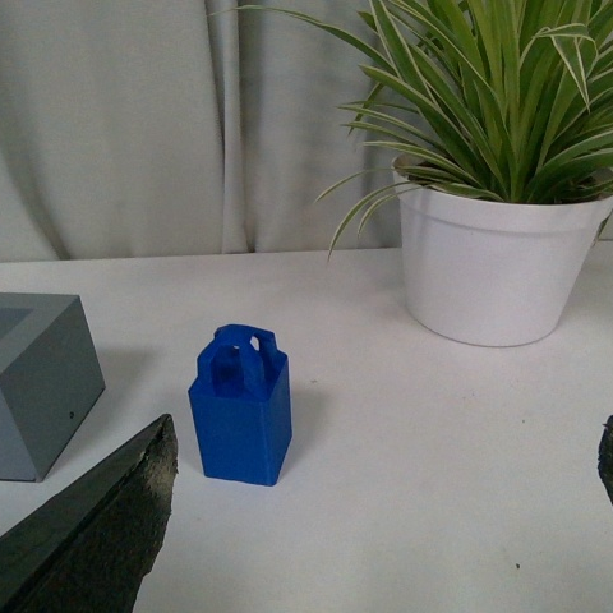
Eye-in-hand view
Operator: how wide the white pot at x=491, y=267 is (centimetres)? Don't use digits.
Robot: Fourteen centimetres.
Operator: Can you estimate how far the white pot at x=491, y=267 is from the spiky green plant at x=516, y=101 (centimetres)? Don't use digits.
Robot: Twelve centimetres.
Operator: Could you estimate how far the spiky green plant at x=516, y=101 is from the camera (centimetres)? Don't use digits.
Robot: Thirty-six centimetres.
